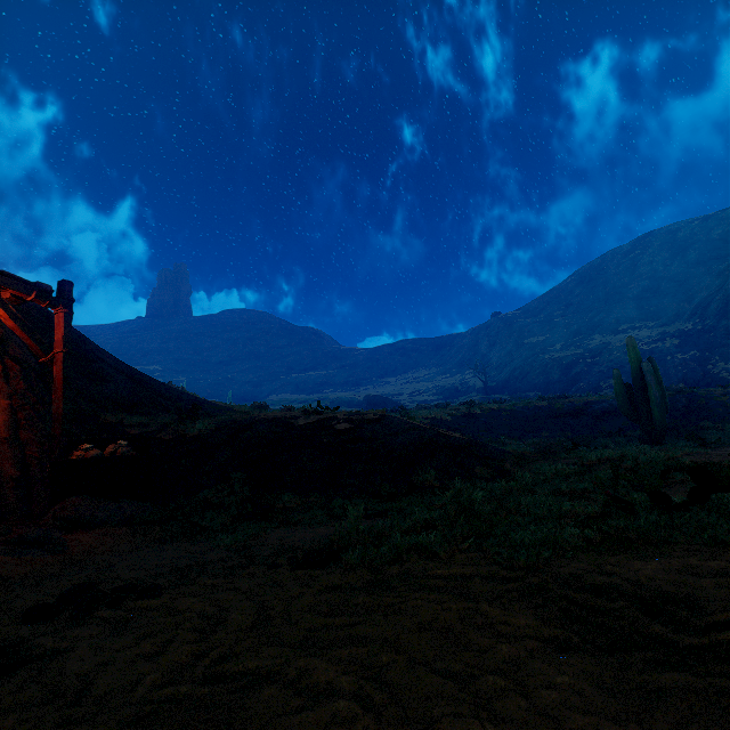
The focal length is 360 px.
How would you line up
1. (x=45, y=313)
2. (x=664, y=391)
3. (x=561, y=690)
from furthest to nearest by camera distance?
(x=664, y=391) → (x=45, y=313) → (x=561, y=690)

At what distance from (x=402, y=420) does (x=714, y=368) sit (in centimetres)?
3957

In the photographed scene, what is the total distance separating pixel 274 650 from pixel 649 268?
279ft

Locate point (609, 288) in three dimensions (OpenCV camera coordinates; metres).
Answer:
(47.34, -14.90, 70.62)

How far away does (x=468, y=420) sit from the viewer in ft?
67.2

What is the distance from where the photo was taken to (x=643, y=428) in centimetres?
1339

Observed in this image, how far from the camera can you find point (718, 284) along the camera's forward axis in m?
48.4

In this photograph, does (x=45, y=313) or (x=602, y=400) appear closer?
(x=45, y=313)

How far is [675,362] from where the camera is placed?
37844 millimetres

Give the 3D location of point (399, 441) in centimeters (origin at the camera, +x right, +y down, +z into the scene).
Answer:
(82, 182, 863)

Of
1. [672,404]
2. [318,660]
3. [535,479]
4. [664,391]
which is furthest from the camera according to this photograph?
[672,404]

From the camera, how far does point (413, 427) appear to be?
9.58 m

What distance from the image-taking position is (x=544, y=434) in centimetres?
1914

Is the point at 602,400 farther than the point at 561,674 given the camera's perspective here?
Yes

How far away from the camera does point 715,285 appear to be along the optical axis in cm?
4869

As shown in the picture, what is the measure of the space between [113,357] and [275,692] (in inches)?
547

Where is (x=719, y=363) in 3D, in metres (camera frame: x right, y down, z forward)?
(33.75, -0.16, 34.78)

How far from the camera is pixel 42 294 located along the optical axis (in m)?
7.35

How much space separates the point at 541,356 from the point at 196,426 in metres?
58.6

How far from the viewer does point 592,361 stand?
154ft

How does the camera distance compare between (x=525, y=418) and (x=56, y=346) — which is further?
(x=525, y=418)

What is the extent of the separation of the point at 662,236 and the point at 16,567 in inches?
3776

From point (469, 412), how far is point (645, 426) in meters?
9.28
